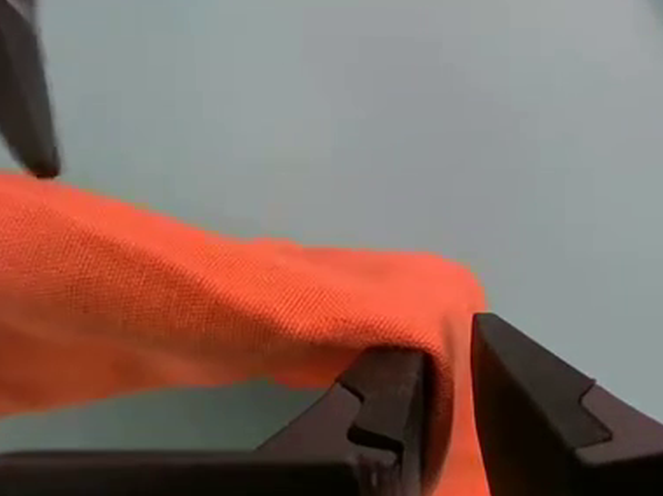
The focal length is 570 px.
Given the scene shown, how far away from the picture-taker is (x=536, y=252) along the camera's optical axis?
0.343m

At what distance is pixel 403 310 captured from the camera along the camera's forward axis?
9.1cm

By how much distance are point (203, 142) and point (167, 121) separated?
25 millimetres

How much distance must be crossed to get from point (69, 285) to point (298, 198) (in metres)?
0.241

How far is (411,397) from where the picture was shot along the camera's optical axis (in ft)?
0.237

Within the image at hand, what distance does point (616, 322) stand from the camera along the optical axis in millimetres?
331

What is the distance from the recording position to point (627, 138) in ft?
1.282

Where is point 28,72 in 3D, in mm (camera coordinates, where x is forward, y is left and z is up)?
(113, 57, 34)

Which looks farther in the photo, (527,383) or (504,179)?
(504,179)

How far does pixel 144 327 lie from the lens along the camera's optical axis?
0.098 m

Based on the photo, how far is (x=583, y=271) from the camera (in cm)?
34.1

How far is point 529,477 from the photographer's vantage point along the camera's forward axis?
0.070 m

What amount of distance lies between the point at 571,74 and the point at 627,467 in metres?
0.423

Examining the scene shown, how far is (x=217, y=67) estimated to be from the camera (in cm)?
36.1

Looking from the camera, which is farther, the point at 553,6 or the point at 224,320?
the point at 553,6

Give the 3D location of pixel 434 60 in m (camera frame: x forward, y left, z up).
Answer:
(0.392, -0.074, 0.133)

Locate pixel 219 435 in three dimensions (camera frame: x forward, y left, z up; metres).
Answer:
(0.287, 0.054, -0.093)

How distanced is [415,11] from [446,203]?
158 mm

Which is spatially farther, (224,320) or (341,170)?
(341,170)

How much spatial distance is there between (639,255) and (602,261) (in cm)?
2.9

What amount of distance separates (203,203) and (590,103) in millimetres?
285
